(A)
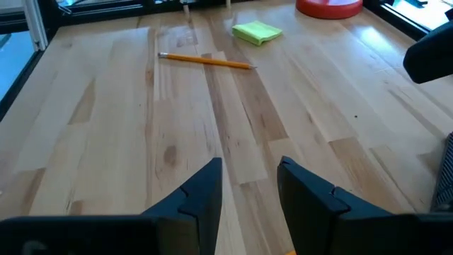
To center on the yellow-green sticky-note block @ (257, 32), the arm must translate right.
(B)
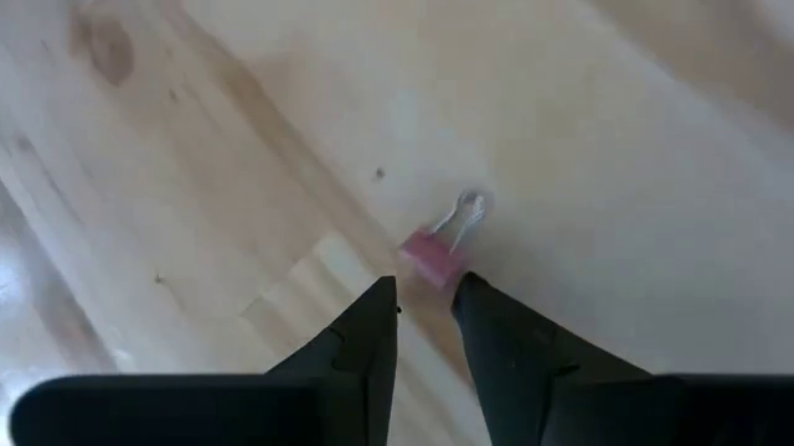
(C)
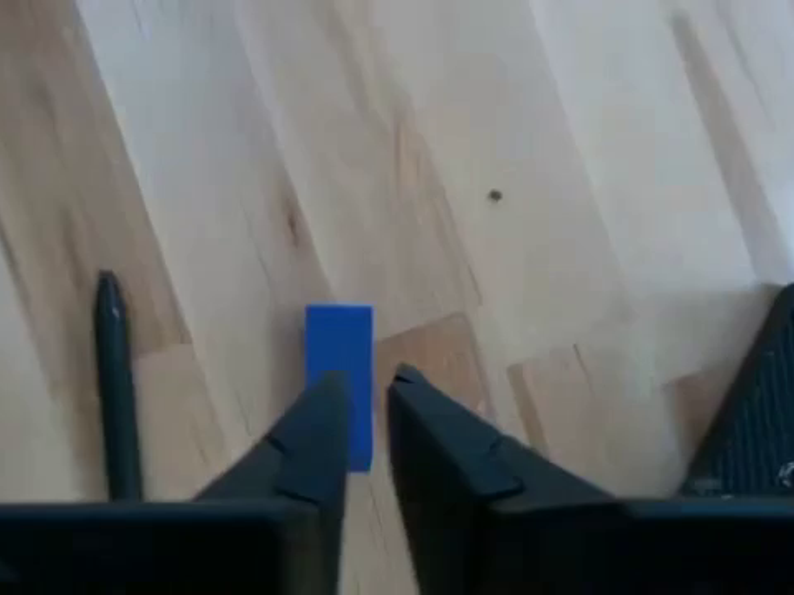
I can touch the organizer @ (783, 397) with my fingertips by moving 5.2 in right, 1.2 in down and 1.9 in forward.
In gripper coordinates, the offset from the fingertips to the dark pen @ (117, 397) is 2.8 in left, 1.0 in down and 1.6 in forward.
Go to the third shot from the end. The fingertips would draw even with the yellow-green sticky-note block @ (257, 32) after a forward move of 15.9 in.
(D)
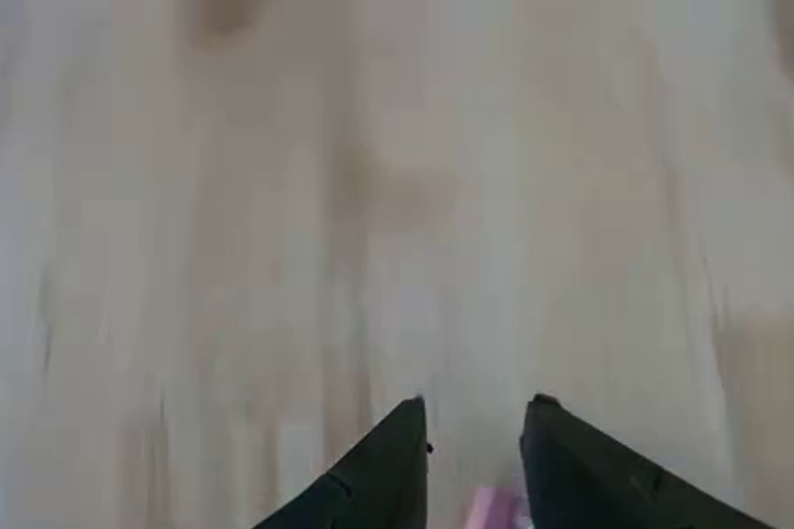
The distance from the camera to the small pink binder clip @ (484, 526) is 4.5 in.
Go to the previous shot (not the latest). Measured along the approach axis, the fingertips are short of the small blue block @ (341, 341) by 1.5 in.
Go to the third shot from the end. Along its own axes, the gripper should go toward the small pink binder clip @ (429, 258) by 0.1 in left and 0.5 in up.
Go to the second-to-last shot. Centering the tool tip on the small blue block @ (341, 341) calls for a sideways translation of 0.2 in left.
